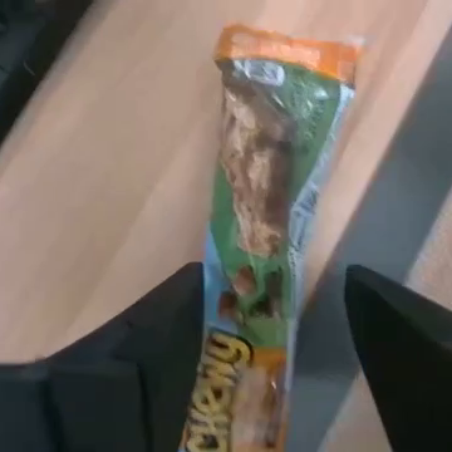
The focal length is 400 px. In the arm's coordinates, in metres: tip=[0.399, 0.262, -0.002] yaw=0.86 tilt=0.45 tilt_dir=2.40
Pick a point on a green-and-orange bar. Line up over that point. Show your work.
Green-and-orange bar: pixel (265, 215)
Going straight down, the gripper lands at: (273, 291)
Error right in the image ≈ -0.004 m
Error up in the image ≈ 0.019 m
Image right, in the arm's axes = (cos(yaw), sin(yaw)) = (cos(0.86), sin(0.86)) = (0.652, 0.758)
Image up, in the arm's axes = (-sin(yaw), cos(yaw)) = (-0.758, 0.652)
Move = error right × image right + error up × image up = -0.004 × (0.652, 0.758) + 0.019 × (-0.758, 0.652) = (-0.017, 0.009) m
Target = tip + move = (0.399, 0.262) + (-0.017, 0.009) = (0.382, 0.271) m
Distance to move = √((-0.017)² + 0.009²) = 0.019 m
Lined up before moving (within 0.02 m)? 0.019 < 0.02, so yes
